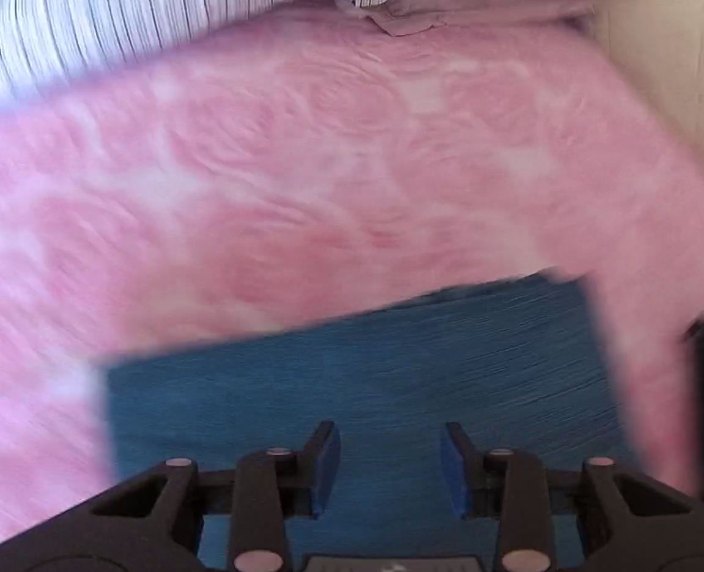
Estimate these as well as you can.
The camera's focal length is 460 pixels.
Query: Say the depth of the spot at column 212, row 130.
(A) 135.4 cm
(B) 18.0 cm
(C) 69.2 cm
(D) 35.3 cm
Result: D
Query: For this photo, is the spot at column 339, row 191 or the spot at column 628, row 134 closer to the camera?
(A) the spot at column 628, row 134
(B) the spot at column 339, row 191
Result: B
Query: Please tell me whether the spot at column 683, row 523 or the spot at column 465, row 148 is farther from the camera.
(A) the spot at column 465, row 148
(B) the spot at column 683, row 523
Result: A
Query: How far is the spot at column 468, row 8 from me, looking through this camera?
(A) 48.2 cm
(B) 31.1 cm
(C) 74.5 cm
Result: A
